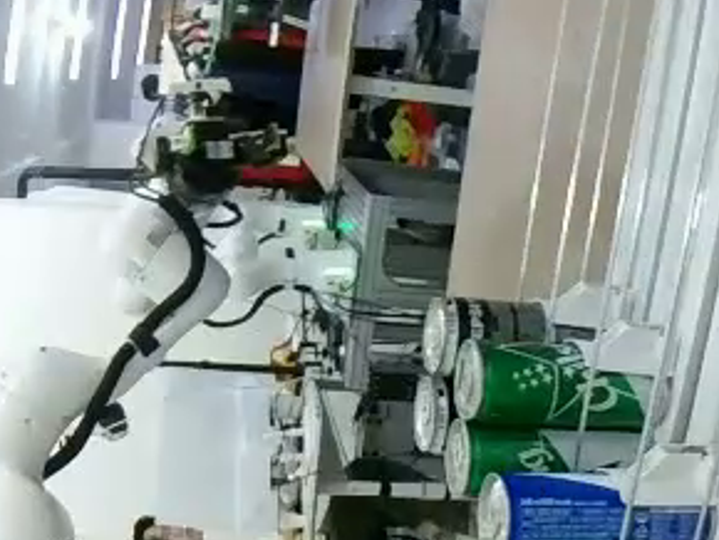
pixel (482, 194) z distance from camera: 1.0 metres
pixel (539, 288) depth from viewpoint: 0.8 metres
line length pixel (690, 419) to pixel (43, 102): 5.3 metres
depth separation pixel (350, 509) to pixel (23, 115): 1.8 metres
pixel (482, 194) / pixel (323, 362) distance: 2.0 metres
